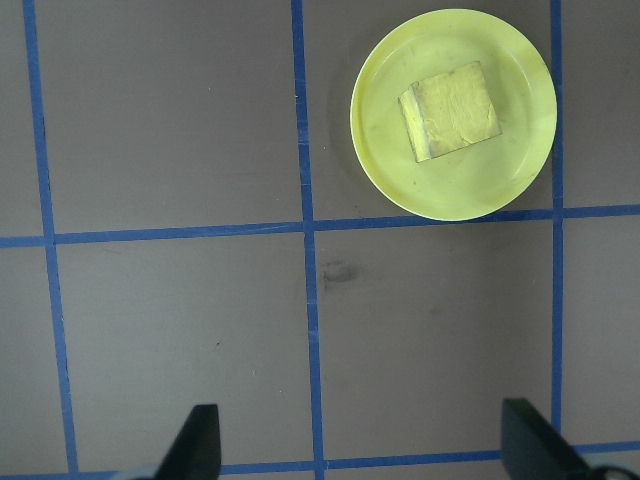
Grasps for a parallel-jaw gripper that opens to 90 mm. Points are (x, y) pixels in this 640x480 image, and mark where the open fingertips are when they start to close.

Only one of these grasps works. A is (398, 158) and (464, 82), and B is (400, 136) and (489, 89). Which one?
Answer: B

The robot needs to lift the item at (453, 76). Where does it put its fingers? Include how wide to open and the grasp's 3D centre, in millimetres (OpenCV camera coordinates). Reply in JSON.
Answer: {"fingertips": [[411, 77], [485, 150]], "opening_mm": 90, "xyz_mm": [108, -108, 399]}

